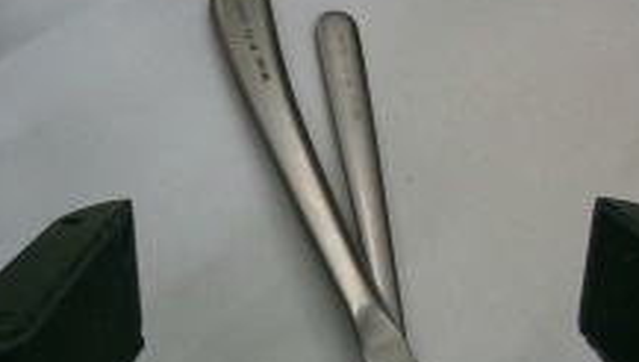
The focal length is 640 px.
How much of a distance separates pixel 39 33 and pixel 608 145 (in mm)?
170

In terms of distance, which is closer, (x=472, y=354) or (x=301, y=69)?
(x=472, y=354)

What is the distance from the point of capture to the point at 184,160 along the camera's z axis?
0.169 m

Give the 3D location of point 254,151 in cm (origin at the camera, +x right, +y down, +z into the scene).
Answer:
(-1.8, -0.8, 17.5)

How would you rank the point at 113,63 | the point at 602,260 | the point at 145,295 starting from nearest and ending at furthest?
the point at 602,260, the point at 145,295, the point at 113,63

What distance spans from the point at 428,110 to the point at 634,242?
0.109 m

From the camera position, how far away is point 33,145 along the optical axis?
6.39 inches

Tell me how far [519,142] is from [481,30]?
0.040 m

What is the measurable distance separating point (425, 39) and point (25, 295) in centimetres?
15.7

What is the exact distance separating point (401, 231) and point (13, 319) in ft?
0.399

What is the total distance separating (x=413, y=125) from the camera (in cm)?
18.7

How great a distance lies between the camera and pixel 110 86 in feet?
0.567

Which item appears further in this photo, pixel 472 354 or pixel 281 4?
pixel 281 4

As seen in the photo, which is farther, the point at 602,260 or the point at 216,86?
the point at 216,86

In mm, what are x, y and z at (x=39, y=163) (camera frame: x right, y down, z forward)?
(-71, -4, 161)

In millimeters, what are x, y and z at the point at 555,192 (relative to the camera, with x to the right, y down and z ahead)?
(69, 3, 188)

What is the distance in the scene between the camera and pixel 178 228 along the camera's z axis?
16.2 centimetres

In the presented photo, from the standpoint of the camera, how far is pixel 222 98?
0.178 meters

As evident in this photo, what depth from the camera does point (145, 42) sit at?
0.591 ft

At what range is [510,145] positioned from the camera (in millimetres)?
191

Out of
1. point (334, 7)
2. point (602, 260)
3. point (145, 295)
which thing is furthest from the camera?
point (334, 7)

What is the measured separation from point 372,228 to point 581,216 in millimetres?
65

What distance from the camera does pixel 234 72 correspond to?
17.8cm
